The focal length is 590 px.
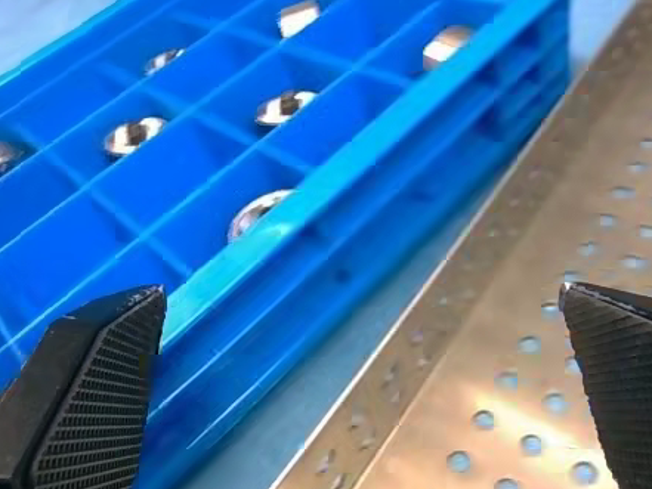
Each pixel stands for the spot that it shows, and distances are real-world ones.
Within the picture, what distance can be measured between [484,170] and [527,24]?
5.7 cm

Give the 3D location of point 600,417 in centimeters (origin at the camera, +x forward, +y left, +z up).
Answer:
(9.3, -4.2, -2.7)

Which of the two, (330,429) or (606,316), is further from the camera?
(330,429)

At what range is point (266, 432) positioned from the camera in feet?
0.658

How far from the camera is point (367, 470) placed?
0.592ft

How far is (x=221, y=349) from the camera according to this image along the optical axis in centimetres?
17.8

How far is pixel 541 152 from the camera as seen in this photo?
216mm

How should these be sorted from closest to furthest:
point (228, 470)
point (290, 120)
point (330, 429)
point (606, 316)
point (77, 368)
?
point (77, 368) → point (606, 316) → point (330, 429) → point (228, 470) → point (290, 120)

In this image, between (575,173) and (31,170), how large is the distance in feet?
0.789

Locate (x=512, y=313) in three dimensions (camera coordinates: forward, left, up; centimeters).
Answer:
(20.2, -6.3, -2.3)

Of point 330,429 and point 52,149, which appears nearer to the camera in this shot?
point 330,429

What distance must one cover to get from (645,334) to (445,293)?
107 mm

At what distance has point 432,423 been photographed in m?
0.185

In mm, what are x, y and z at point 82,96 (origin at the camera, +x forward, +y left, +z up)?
(324, 139, 84)

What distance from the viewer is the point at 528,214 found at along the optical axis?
0.727ft

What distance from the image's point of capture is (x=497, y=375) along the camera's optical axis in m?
0.190

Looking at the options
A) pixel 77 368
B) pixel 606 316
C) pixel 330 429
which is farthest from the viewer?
pixel 330 429

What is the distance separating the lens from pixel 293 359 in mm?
204

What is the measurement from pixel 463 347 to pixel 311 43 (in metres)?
0.172

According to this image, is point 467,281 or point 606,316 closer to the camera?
point 606,316

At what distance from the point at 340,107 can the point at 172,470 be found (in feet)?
0.517

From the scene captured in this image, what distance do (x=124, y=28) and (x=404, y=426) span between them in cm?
26.9

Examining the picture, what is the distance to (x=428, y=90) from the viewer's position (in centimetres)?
20.6
